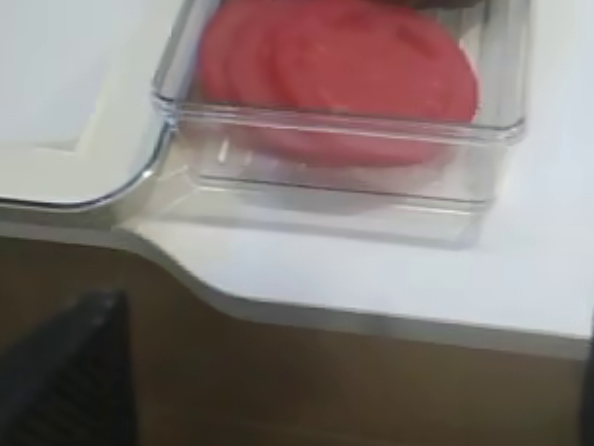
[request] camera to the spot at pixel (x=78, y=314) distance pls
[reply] I'd estimate 11.1 cm.
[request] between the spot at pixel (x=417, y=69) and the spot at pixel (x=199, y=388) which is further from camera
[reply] The more distant is the spot at pixel (x=199, y=388).
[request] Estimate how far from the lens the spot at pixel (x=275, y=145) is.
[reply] The depth is 34.8 cm.
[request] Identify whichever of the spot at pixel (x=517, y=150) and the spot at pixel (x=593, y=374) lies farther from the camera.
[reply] Looks like the spot at pixel (x=517, y=150).
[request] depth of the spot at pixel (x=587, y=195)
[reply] 36.0 cm, roughly.
